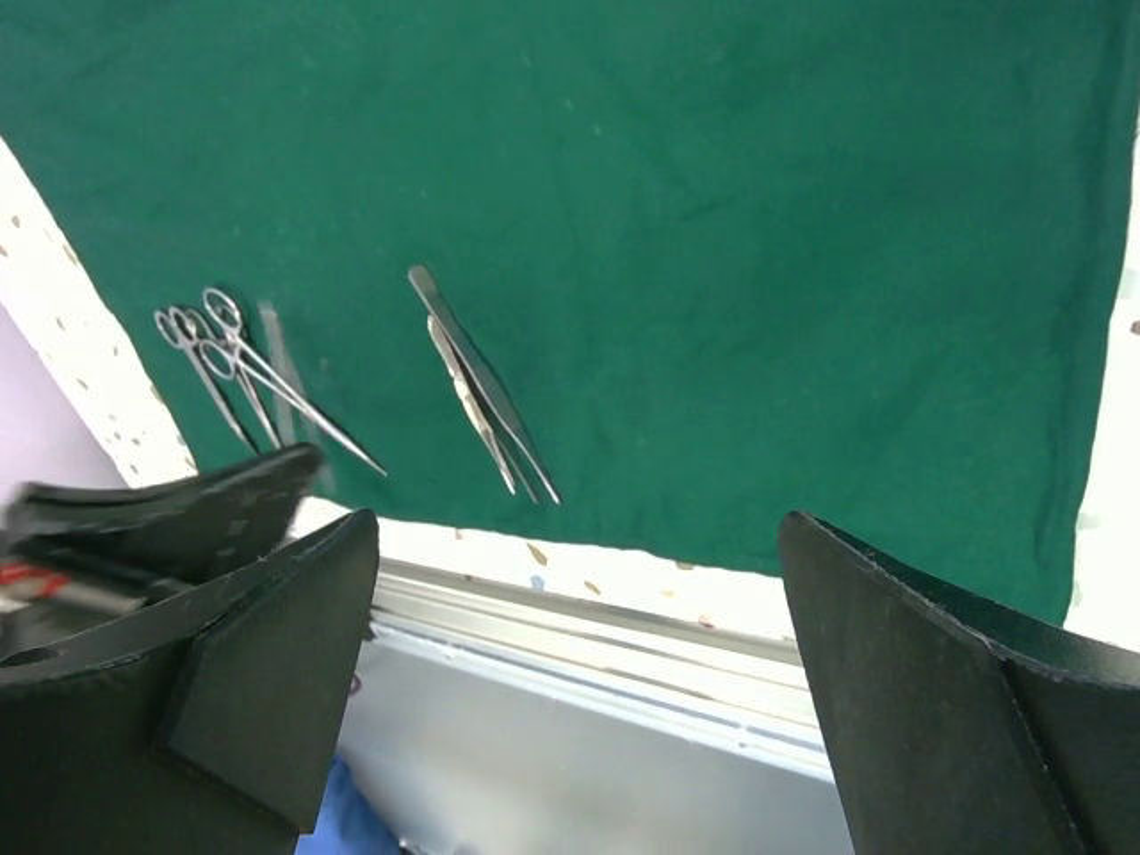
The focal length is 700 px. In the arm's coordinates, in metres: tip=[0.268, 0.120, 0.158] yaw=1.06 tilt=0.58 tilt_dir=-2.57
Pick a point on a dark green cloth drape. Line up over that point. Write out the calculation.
Dark green cloth drape: at (773, 257)
Where the gripper would land: (782, 286)
Error right in the picture: about -0.005 m
Error up in the picture: about 0.010 m
Picture right, in the arm's axes = (cos(yaw), sin(yaw)) = (cos(1.06), sin(1.06)) = (0.489, 0.872)
Picture up, in the arm's axes = (-sin(yaw), cos(yaw)) = (-0.872, 0.489)
Move = error right * picture right + error up * picture up = -0.005 * (0.489, 0.872) + 0.010 * (-0.872, 0.489) = (-0.011, 0.001) m
Goal = tip + move = (0.268, 0.120) + (-0.011, 0.001) = (0.257, 0.121) m
Length of the move = sqrt((-0.011)^2 + 0.001^2) = 0.011 m
Lined up before moving (within 0.02 m)? 0.011 < 0.02, so yes
